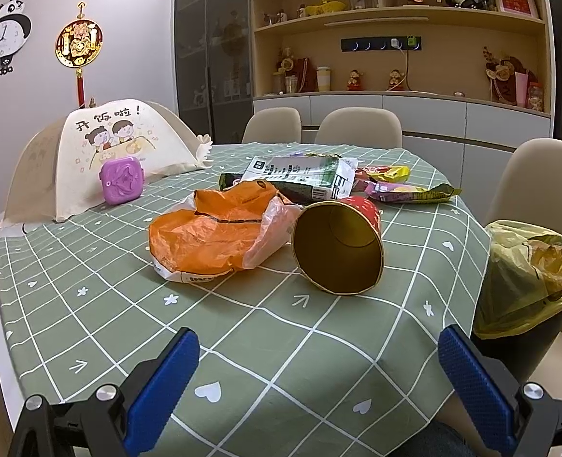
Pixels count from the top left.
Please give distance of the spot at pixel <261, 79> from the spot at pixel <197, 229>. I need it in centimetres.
~173.8 centimeters
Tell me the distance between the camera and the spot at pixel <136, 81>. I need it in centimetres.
~189.1 centimeters
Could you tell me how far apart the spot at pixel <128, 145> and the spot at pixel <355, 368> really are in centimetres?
~66.0 centimeters
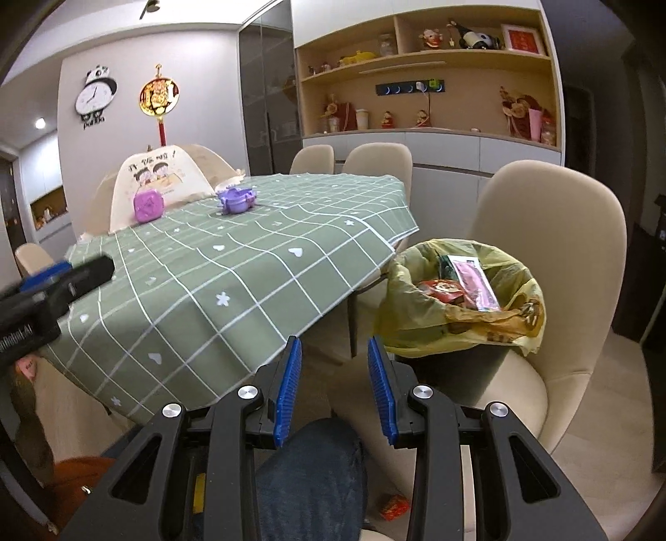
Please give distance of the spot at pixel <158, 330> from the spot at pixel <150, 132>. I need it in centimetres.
~230.8 centimeters
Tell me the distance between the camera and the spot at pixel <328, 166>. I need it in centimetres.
~137.7 centimeters
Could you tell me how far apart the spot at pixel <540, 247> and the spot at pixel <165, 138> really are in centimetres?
~251.4 centimeters
